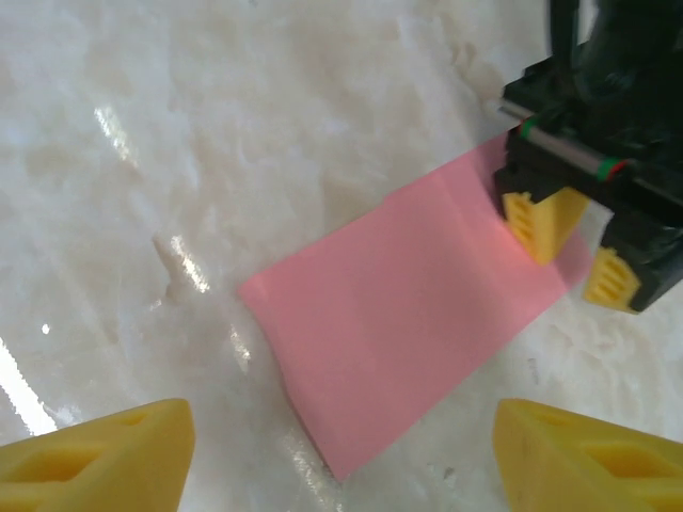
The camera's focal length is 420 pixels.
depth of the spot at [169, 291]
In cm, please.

16.7

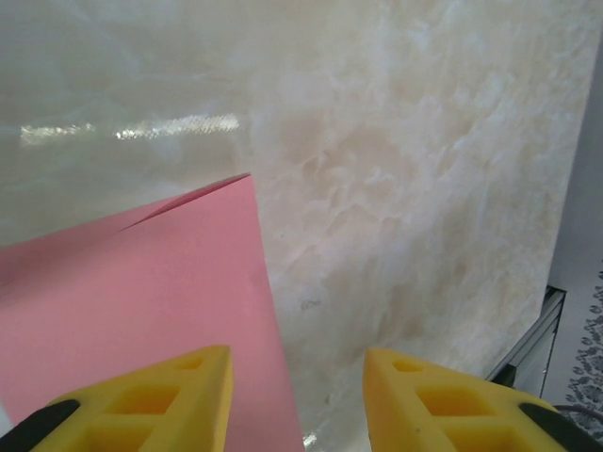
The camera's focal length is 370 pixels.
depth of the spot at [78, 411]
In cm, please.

6.0

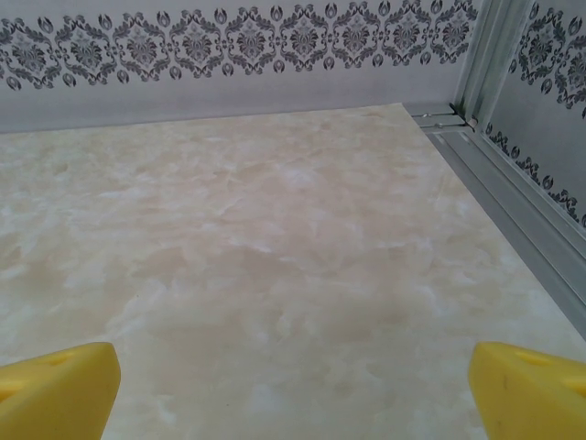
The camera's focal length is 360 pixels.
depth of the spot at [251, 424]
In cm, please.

17.7

